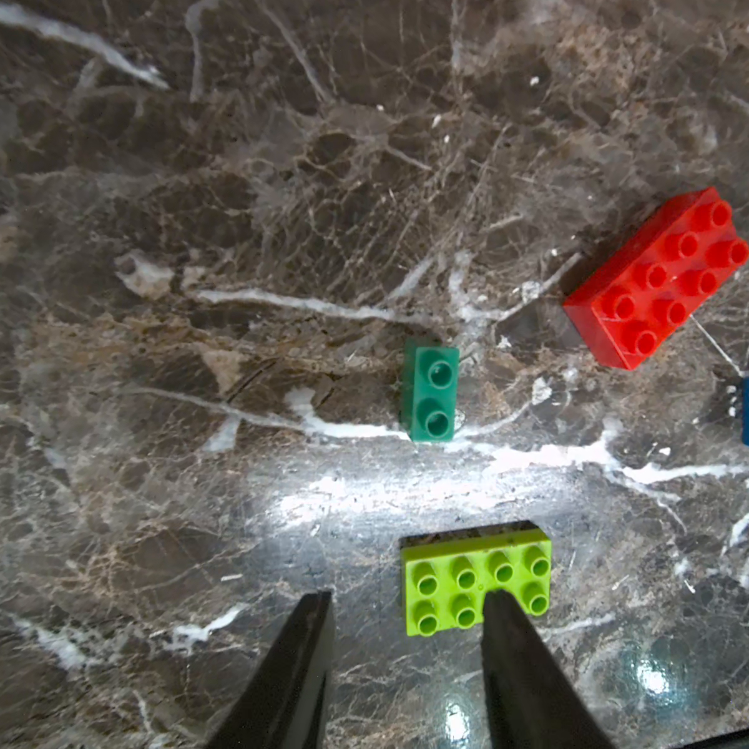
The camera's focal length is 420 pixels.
Along where the gripper points, the separation between its tips and the lime-green studded plastic brick is 55 mm.
Seen from the wrist camera, the lime-green studded plastic brick is offset from the fingertips by 19 mm right.
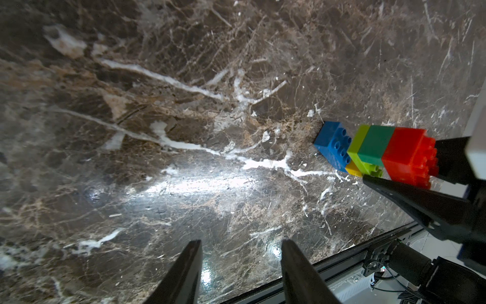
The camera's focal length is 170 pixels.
Along where the gripper points, the separation between its tips and the red brick seen at [402, 154] is 60 mm.
Seen from the wrist camera, the small yellow brick seen at [352, 170] is offset from the fingertips by 130 mm right.
